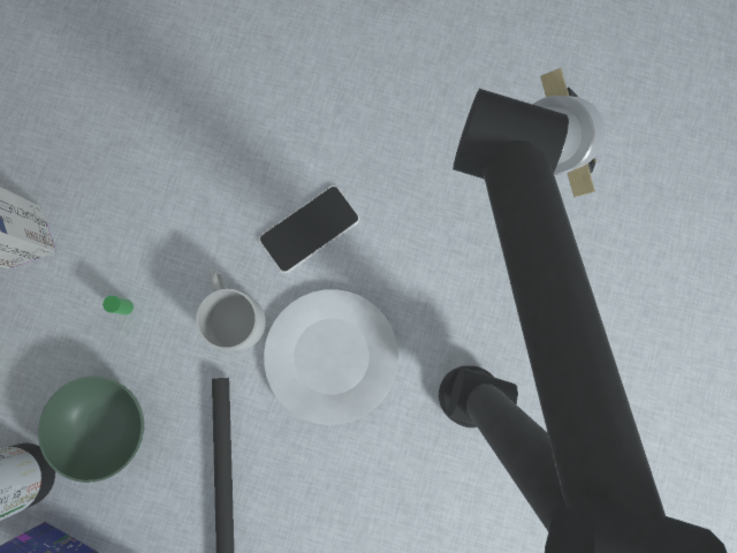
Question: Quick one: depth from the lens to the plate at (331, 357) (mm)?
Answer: 882 millimetres

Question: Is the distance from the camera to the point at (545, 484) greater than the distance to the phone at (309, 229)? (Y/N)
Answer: N

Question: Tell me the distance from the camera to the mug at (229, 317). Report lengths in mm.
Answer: 886 millimetres

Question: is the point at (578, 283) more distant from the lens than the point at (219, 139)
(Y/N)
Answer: N

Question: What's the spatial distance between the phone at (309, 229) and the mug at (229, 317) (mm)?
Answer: 173 millimetres

